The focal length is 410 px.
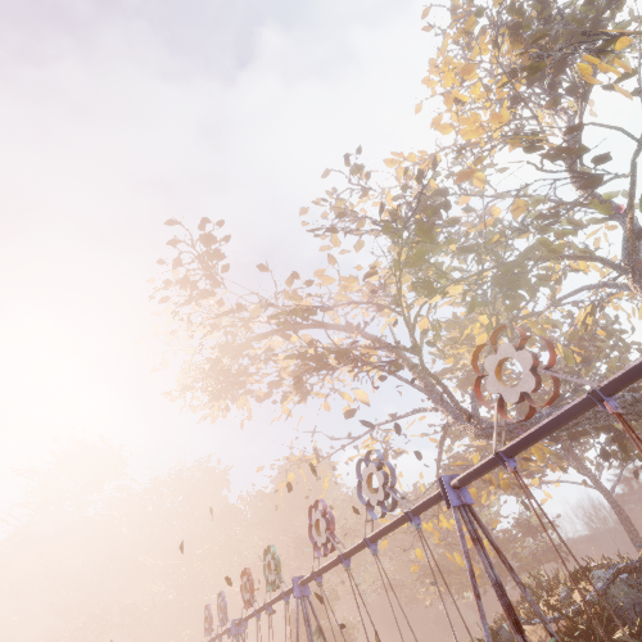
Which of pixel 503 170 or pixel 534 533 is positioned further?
pixel 534 533

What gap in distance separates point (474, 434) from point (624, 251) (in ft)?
35.1

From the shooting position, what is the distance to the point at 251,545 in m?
67.3

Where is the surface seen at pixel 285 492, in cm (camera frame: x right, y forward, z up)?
(-535, 5889, -2496)

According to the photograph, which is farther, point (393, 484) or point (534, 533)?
point (534, 533)

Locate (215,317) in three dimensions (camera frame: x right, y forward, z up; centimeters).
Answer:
(-555, 2084, 13)

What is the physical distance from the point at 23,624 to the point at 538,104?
9559cm

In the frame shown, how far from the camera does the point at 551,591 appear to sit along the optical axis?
16.8 meters

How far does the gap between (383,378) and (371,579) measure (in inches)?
1948

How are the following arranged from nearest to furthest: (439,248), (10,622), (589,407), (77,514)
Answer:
1. (589,407)
2. (439,248)
3. (10,622)
4. (77,514)

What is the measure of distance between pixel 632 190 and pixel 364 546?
1750 centimetres

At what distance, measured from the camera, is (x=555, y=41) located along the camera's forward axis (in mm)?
21241

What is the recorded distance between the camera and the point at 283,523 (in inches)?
2283

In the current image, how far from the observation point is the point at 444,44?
76.7 ft

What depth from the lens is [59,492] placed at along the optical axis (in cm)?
6481

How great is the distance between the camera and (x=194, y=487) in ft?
234

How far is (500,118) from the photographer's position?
23.2 meters

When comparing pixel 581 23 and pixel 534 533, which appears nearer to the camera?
pixel 581 23

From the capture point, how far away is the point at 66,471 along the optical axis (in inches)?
2736

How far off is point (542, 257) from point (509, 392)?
17299 millimetres

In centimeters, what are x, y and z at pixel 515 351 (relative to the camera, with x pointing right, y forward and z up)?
(235, 523, -38)

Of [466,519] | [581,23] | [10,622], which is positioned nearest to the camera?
[466,519]

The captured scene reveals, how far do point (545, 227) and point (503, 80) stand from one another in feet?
41.0
